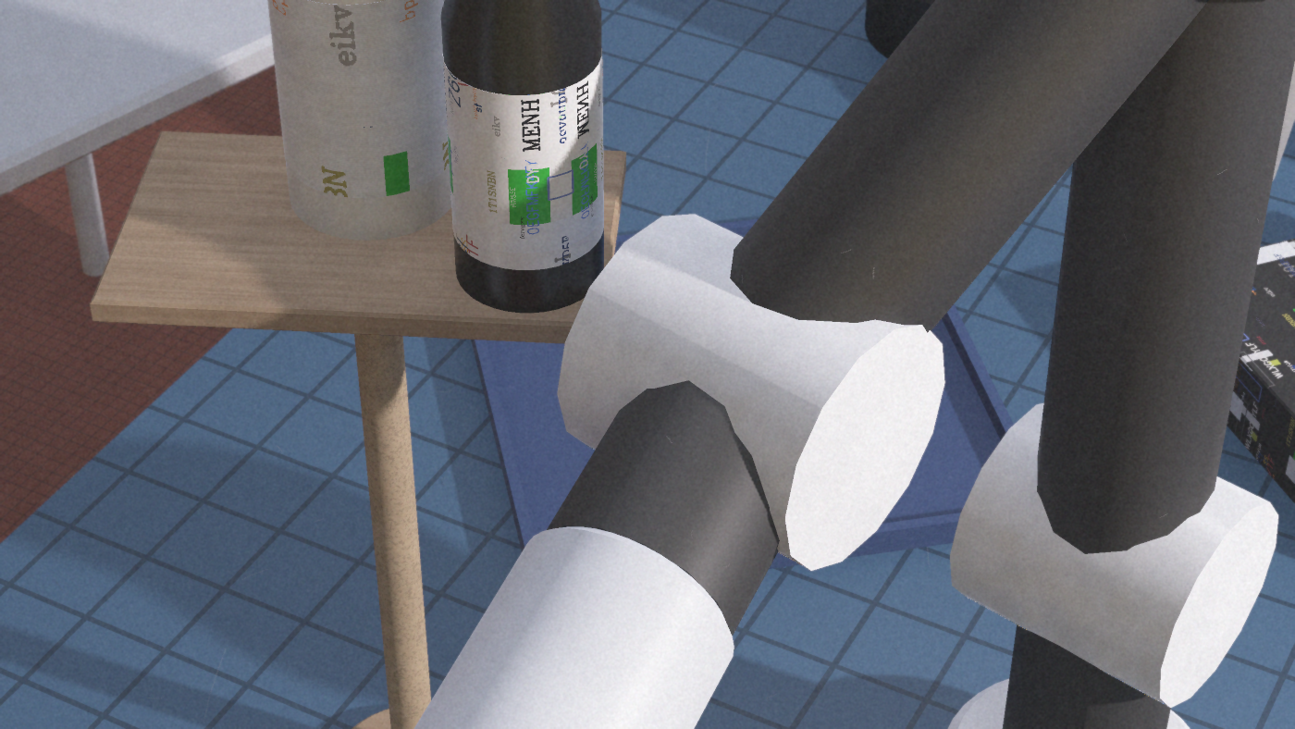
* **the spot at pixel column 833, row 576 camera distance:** 0.95m
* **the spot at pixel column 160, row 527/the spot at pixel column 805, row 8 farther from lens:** the spot at pixel column 805, row 8
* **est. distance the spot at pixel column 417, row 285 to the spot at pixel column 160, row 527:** 0.32m
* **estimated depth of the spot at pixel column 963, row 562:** 0.76m
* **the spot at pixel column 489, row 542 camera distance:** 0.96m
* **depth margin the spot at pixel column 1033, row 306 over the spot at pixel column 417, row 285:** 0.39m
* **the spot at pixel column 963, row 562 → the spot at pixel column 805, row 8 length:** 0.58m
